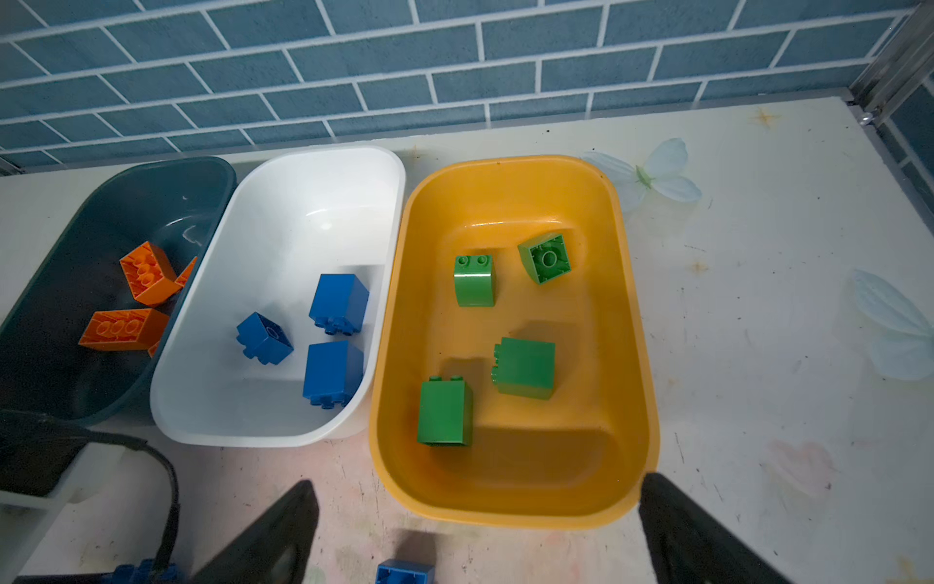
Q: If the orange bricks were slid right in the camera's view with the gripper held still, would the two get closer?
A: yes
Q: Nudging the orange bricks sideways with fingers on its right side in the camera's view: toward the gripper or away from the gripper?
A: away from the gripper
